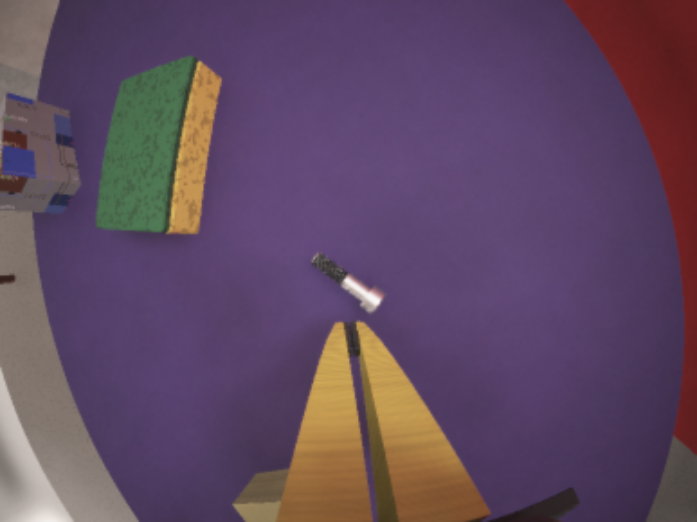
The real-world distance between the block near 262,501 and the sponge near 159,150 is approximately 20 cm.
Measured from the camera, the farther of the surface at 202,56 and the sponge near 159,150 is the surface at 202,56.
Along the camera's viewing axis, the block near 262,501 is 13 cm out.
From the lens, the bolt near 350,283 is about 14 cm away.
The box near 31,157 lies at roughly 14 cm from the camera.
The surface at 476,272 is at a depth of 14 cm.
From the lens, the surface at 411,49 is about 14 cm away.
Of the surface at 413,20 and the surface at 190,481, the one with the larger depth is the surface at 190,481.
